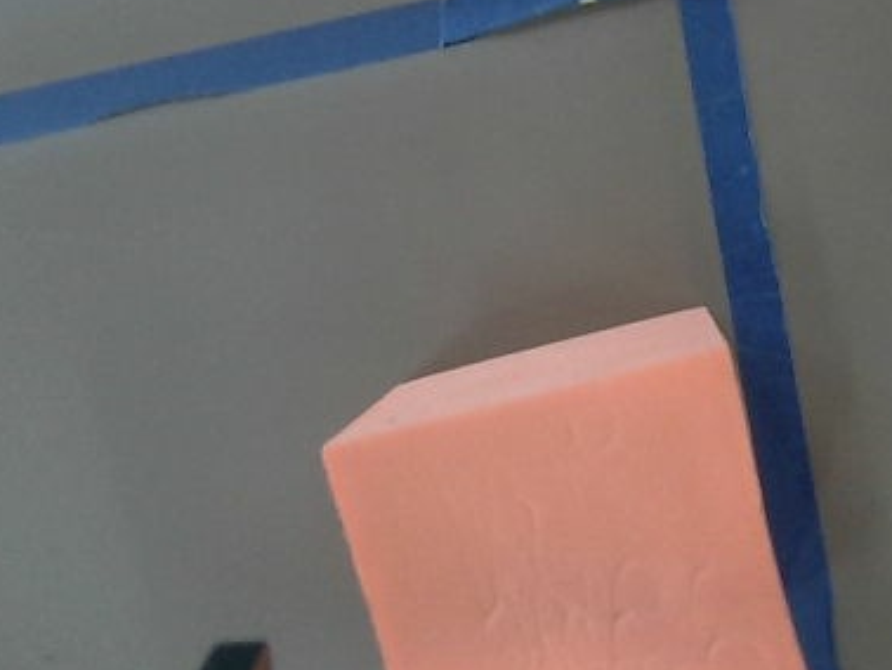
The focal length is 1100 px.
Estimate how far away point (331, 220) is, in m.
0.21
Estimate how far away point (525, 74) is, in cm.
20.8
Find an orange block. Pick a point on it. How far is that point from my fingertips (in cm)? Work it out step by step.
Where the fingertips would meet: pixel (598, 662), depth ~ 16.0 cm
Orange block: pixel (551, 506), depth ~ 15.4 cm
Forward = object depth - fingertip depth = 15.4 - 16.0 = -0.6 cm
Right of the fingertips ~ -0.7 cm
Down from the fingertips ~ -2.4 cm
Total distance = sqrt(forward**2 + right**2 + down**2) = sqrt((-0.6)**2 + (-0.7)**2 + (-2.4)**2) = 2.6 cm
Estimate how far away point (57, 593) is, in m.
0.23
